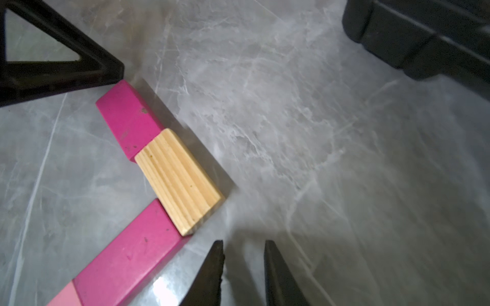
How far is the fingertip position from the wood block?
Options: 2.5 centimetres | 11.3 centimetres | 24.1 centimetres | 5.3 centimetres
5.3 centimetres
